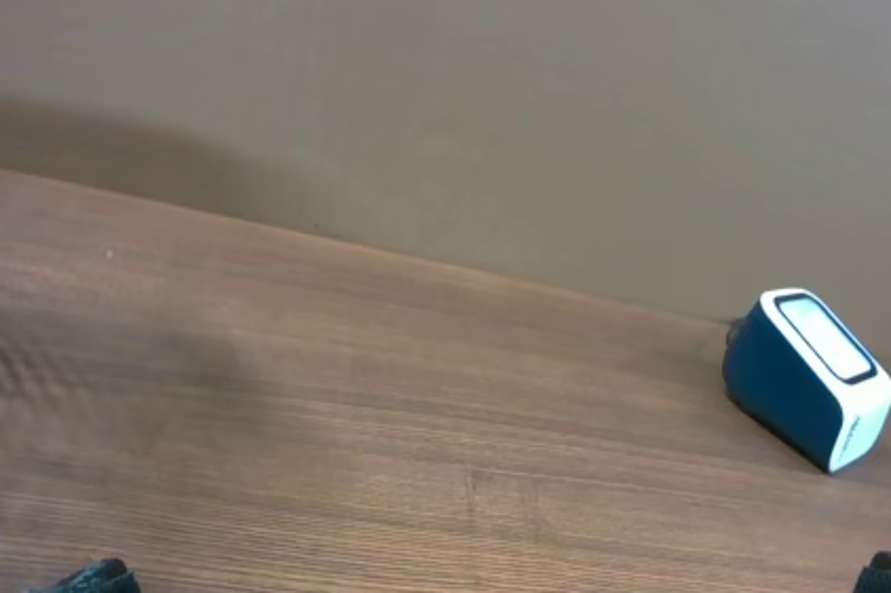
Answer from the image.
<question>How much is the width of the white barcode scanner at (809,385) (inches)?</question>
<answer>Roughly 5.1 inches.</answer>
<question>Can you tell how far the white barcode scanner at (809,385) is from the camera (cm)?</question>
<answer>Roughly 48.2 centimetres.</answer>
